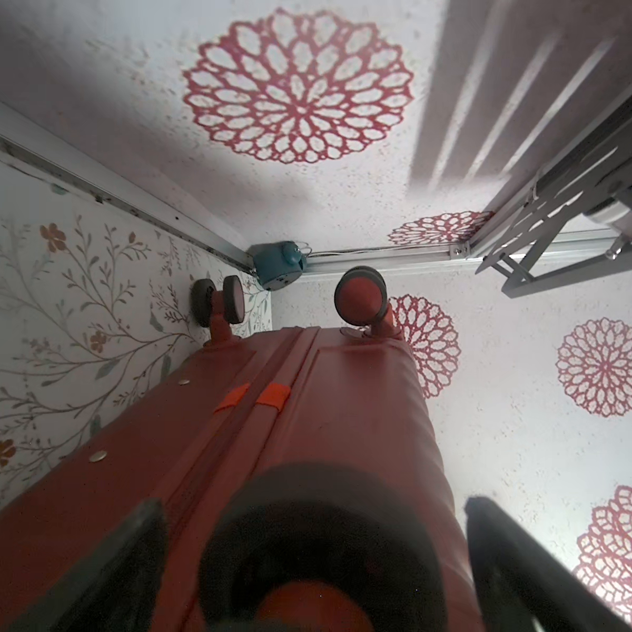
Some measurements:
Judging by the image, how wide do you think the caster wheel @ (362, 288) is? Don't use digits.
six centimetres
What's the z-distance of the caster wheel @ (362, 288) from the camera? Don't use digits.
thirty-nine centimetres
